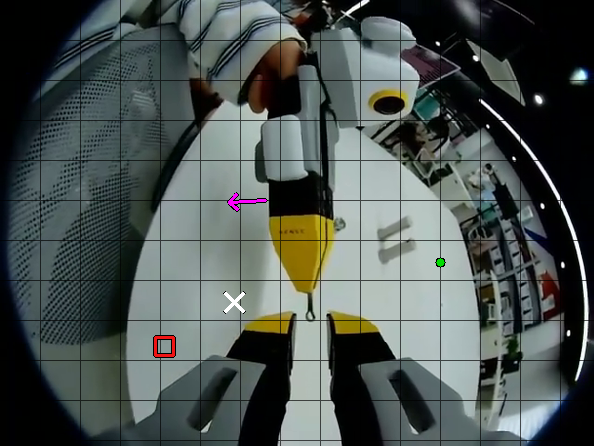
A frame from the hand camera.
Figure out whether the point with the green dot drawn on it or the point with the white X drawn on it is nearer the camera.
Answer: the point with the white X drawn on it
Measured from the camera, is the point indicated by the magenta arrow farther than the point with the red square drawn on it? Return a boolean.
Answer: true
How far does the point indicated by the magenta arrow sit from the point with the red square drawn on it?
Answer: 16.6 cm
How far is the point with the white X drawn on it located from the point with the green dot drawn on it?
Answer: 55.6 cm
